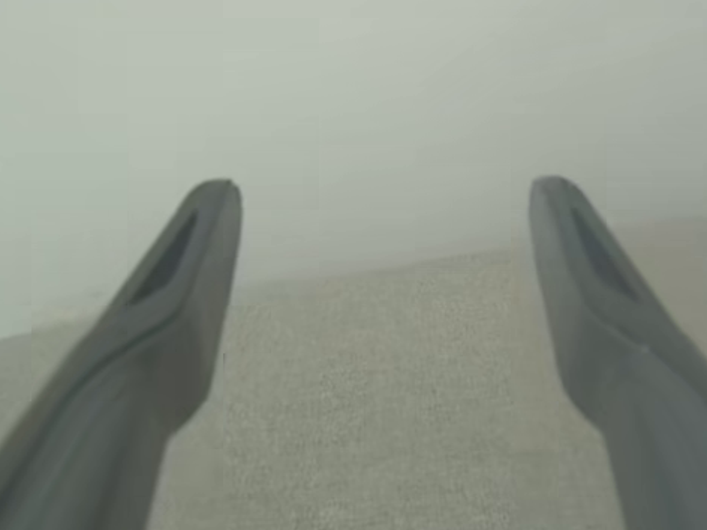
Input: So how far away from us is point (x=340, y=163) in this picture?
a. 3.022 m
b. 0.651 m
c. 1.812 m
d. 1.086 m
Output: b
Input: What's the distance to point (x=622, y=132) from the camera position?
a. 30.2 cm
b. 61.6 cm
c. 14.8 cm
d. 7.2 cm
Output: b
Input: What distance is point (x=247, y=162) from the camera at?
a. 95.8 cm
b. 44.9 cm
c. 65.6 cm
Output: c
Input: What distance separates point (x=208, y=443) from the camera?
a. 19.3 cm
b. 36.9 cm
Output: b
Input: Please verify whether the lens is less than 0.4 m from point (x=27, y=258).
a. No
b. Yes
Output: a
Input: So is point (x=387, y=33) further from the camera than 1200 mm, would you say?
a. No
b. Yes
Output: a
